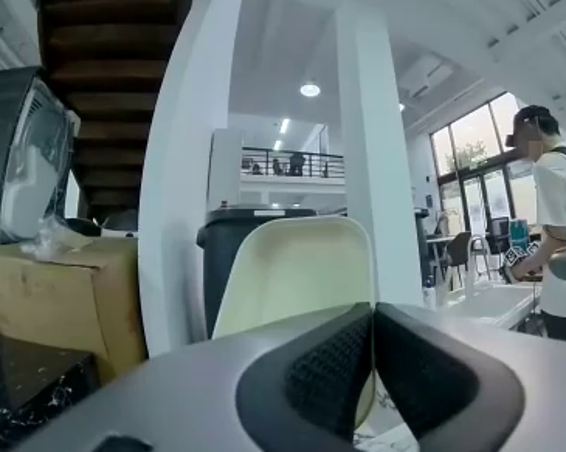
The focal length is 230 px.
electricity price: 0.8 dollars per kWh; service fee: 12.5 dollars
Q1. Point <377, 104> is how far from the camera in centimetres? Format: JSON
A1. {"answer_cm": 86.6}

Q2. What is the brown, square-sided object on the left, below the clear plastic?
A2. A cardboard box

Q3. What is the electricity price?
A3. 0.8 dollars per kWh

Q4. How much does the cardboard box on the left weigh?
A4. I can't tell the box's weight from a photo.

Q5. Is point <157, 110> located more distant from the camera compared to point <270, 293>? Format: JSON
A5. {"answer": true}

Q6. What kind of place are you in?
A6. A bright indoor workspace with a mezzanine

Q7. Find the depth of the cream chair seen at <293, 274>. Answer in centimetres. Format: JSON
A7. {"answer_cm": 15.4}

